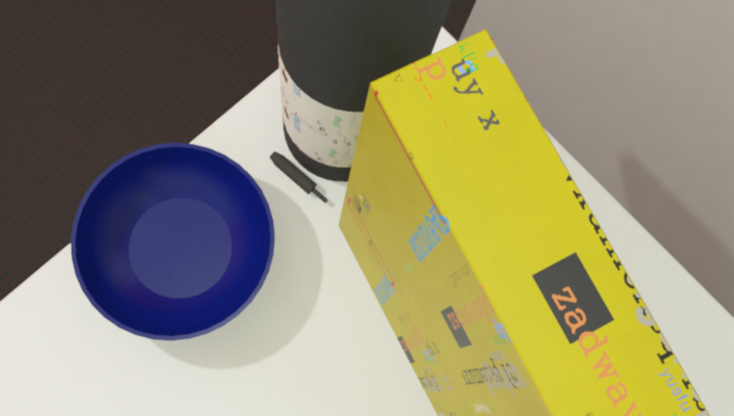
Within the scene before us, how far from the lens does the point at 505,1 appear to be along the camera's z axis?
97.0cm

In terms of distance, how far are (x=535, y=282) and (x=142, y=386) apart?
1.145ft

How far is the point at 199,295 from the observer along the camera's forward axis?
23.03 inches

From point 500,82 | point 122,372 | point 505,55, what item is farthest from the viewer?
point 505,55

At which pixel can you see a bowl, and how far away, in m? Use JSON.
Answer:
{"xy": [172, 241], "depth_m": 0.592}

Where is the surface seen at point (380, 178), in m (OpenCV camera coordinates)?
(0.006, -0.014, 0.397)

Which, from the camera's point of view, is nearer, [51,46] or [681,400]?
[681,400]

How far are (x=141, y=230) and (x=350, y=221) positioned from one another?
0.159 metres

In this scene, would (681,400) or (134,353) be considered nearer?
(681,400)

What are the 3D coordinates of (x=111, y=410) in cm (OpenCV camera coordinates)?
(-17.5, 13.8, 56.8)

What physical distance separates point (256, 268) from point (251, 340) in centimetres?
5.3

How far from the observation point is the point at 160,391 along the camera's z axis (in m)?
0.573

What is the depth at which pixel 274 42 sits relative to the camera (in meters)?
1.371

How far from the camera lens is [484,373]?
1.253ft

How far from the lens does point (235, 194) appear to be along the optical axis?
59.0cm

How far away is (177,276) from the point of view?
58.7cm

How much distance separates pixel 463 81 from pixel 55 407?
1.275 ft

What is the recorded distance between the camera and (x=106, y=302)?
1.825 feet
